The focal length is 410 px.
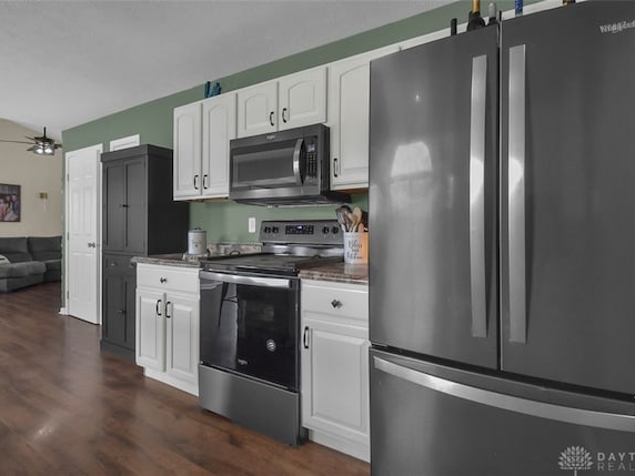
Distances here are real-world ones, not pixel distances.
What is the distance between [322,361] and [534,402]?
1.02 metres

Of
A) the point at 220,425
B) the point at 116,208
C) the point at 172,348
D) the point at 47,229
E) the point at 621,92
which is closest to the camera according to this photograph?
the point at 621,92

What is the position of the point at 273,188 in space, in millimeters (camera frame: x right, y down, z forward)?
(-272, -311, 2527)

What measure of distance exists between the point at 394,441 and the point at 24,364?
127 inches

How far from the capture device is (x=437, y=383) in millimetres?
1277

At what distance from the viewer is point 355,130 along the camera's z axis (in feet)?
7.42

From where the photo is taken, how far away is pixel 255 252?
10.2 feet

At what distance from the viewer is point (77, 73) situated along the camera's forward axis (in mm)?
3519

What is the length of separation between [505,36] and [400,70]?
34 cm

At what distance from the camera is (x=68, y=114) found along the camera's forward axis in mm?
4800

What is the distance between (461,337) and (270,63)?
8.93ft

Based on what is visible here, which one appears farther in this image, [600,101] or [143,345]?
[143,345]

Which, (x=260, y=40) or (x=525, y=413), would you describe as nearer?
(x=525, y=413)

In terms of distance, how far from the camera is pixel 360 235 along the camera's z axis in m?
2.28

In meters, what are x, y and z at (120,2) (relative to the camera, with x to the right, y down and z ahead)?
(-1.16, -1.38, 2.41)

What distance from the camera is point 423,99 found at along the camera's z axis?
1.30 metres

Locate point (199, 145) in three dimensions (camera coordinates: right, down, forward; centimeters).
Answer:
(-88, -69, 305)

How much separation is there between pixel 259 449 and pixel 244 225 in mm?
1752

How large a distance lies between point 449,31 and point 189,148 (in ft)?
6.64

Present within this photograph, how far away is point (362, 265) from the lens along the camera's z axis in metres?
2.19

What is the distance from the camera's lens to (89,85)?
3810 mm

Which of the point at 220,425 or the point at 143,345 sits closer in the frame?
the point at 220,425

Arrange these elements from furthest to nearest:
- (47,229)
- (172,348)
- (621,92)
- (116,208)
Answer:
(47,229) → (116,208) → (172,348) → (621,92)
